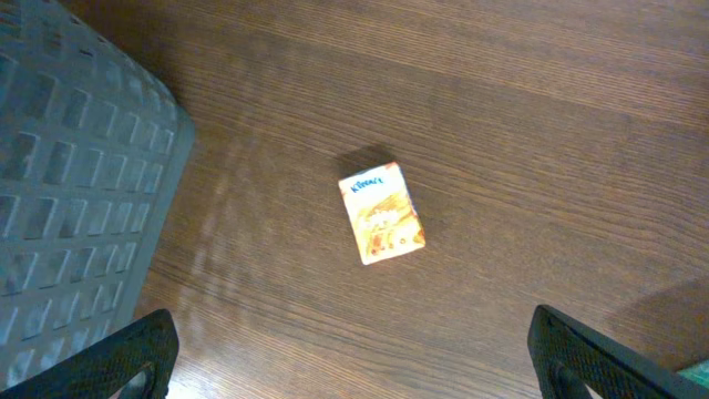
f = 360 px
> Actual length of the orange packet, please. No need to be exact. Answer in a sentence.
It comes to about 76 millimetres.
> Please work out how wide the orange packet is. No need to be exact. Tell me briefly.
Roughly 53 millimetres.
